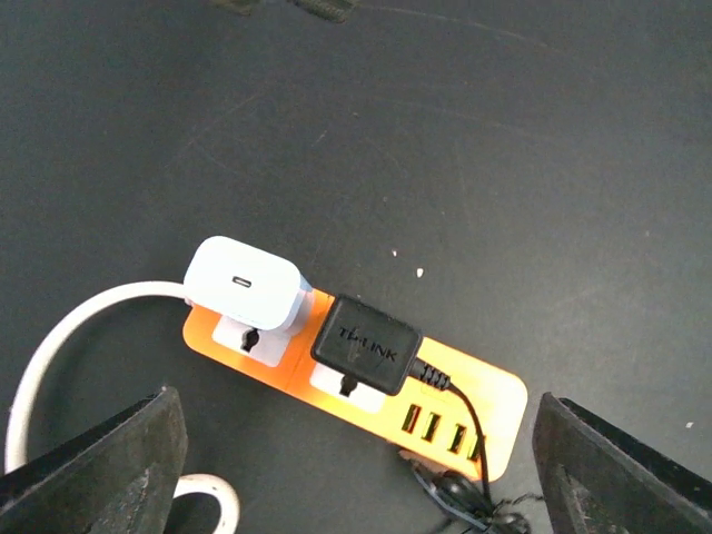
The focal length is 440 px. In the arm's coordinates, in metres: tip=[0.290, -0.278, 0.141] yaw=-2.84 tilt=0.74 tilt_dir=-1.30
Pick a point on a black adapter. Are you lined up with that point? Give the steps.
Black adapter: pixel (364, 344)
Going straight down, the gripper lands at: (353, 412)
Gap right in the picture ≈ 0.002 m
Gap up in the picture ≈ 0.024 m
Picture right, in the arm's axes = (cos(yaw), sin(yaw)) = (cos(-2.84), sin(-2.84)) = (-0.955, -0.297)
Picture up, in the arm's axes = (-sin(yaw), cos(yaw)) = (0.297, -0.955)
Move = gap right × picture right + gap up × picture up = 0.002 × (-0.955, -0.297) + 0.024 × (0.297, -0.955) = (0.005, -0.024) m
Goal = tip + move = (0.290, -0.278) + (0.005, -0.024) = (0.295, -0.302) m
Length of the move = √(0.005² + (-0.024)²) = 0.025 m
Lined up (within 0.02 m)? 0.025 ≥ 0.02, so no
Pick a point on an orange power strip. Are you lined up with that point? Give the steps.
Orange power strip: pixel (424, 419)
Going straight down, the gripper lands at: (353, 412)
Gap right in the picture ≈ 0.032 m
Gap up in the picture ≈ -0.003 m
Picture right, in the arm's axes = (cos(yaw), sin(yaw)) = (cos(-2.84), sin(-2.84)) = (-0.955, -0.297)
Picture up, in the arm's axes = (-sin(yaw), cos(yaw)) = (0.297, -0.955)
Move = gap right × picture right + gap up × picture up = 0.032 × (-0.955, -0.297) + (-0.003) × (0.297, -0.955) = (-0.031, -0.007) m
Goal = tip + move = (0.290, -0.278) + (-0.031, -0.007) = (0.259, -0.285) m
Length of the move = √((-0.031)² + (-0.007)²) = 0.032 m
Lined up (within 0.02 m)? 0.032 ≥ 0.02, so no
